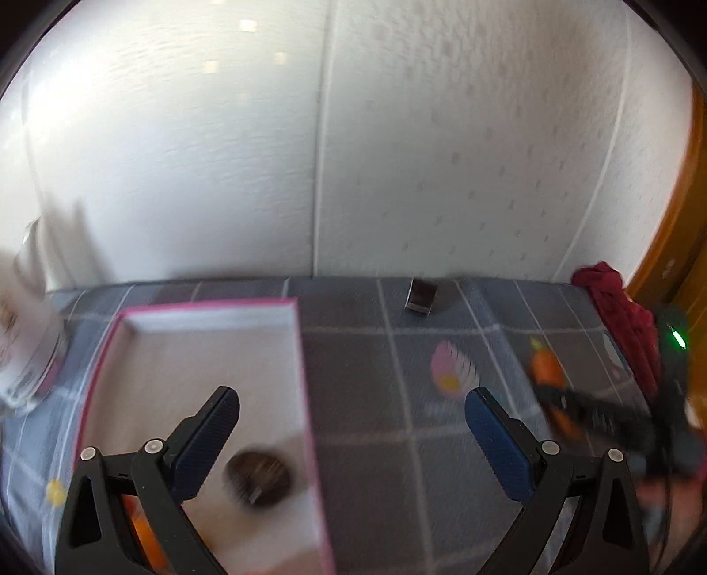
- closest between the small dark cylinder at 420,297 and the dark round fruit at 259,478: the dark round fruit
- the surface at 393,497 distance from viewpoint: 15 centimeters
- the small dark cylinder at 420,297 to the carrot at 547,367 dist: 15 centimeters
